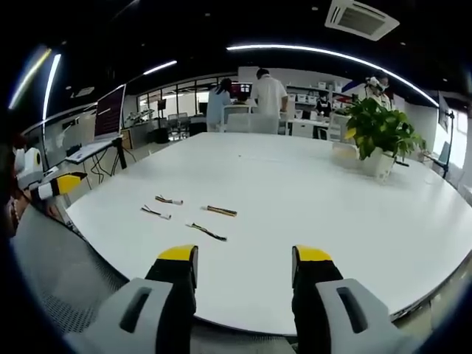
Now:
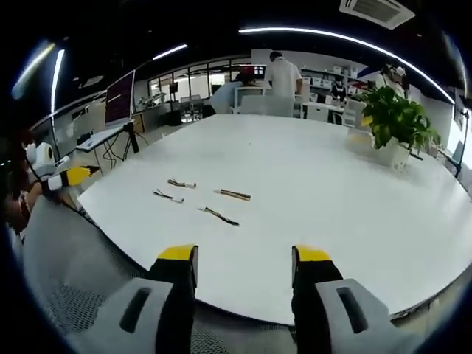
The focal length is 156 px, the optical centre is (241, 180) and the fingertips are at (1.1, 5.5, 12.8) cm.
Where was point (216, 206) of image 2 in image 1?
[203, 222]
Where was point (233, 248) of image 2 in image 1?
[222, 262]
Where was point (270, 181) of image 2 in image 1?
[256, 197]
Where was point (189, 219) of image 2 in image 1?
[177, 235]
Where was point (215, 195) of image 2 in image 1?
[202, 212]
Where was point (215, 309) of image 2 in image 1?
[209, 324]
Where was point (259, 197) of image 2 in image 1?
[246, 212]
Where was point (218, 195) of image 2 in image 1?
[205, 212]
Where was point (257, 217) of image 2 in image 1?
[245, 231]
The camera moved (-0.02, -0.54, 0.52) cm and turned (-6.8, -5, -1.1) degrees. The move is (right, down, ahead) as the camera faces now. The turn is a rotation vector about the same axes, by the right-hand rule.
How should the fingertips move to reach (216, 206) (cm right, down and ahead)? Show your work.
Same point in image 1: (203, 222)
Lens distortion: small
Corrected for the turn = (203, 222) rotated by (6.8, 5, 1.1) degrees = (217, 202)
Disparity in y = 202 - 206 = -4 px, too small to triangulate
Estimated depth: about 30.3 cm
Right of the camera: about -5.0 cm
Down from the camera: about 5.3 cm
Offset = (right, down, depth) - fingertips = (-5.0, 5.3, 30.3) - (1.1, 5.5, 12.8) = (-6.1, -0.2, 17.5) cm
If I closed now, would that point be between the fingertips? no
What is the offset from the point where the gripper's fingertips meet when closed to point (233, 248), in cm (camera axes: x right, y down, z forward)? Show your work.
Same point in image 1: (222, 262)
Lens distortion: small
Corrected for the turn = (222, 262) rotated by (6.8, 5, 1.1) degrees = (235, 239)
Disparity in y = 239 - 248 = -9 px, too small to triangulate
Estimated depth: about 22.3 cm
Right of the camera: about -1.3 cm
Down from the camera: about 10.4 cm
Offset = (right, down, depth) - fingertips = (-1.3, 10.4, 22.3) - (1.1, 5.5, 12.8) = (-2.4, 4.9, 9.5) cm
If I closed now, would that point be between the fingertips? no
